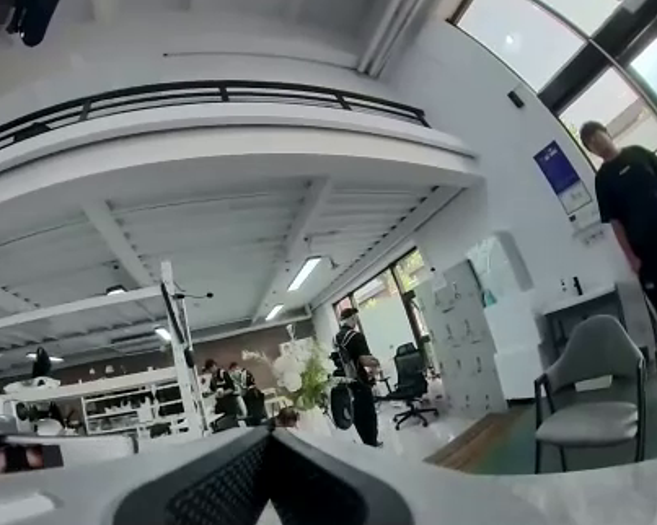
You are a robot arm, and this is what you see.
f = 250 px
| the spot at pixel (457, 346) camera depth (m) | 2.82 |
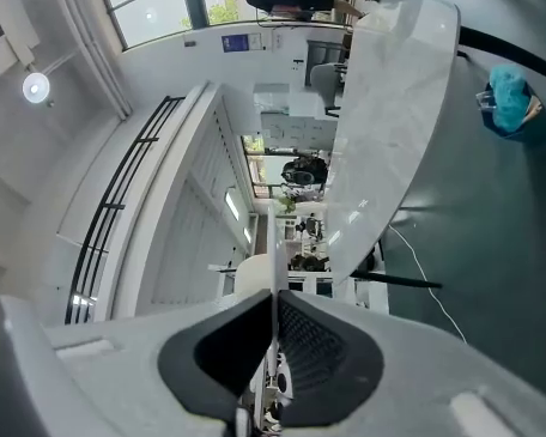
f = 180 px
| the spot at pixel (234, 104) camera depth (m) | 3.39 |
